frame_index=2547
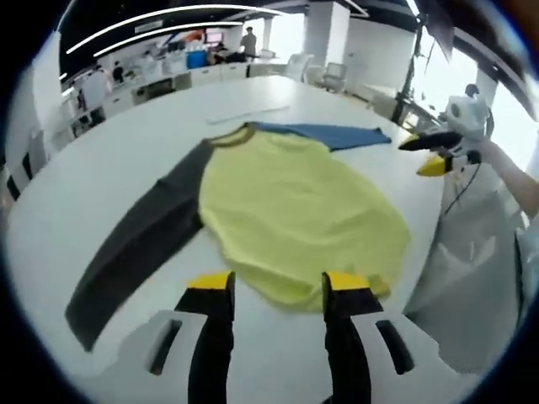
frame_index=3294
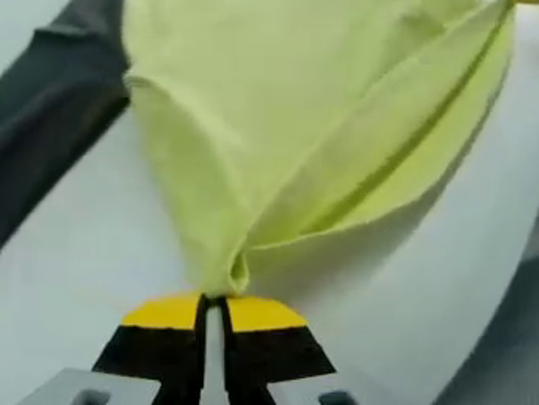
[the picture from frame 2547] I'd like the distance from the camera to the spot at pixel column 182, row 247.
200 mm
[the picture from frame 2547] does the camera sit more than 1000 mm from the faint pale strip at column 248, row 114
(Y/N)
N
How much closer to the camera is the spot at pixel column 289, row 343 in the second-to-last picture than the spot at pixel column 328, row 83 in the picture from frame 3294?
68 mm
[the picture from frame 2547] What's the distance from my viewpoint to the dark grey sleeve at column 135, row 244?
186 mm
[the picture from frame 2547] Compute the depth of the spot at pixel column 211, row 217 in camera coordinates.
231 mm
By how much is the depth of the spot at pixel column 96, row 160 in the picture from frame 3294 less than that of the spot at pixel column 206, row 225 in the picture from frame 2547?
44 mm
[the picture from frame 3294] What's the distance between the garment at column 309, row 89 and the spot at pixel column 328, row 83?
14 mm
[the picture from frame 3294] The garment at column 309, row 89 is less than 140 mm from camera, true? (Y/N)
N
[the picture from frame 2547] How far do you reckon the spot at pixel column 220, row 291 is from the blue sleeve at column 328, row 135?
454 mm
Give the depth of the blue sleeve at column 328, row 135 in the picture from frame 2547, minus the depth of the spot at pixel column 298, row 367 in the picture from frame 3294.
367 mm
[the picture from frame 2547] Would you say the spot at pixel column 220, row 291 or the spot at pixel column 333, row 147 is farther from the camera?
the spot at pixel column 333, row 147
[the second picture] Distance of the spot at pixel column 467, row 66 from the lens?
220 mm
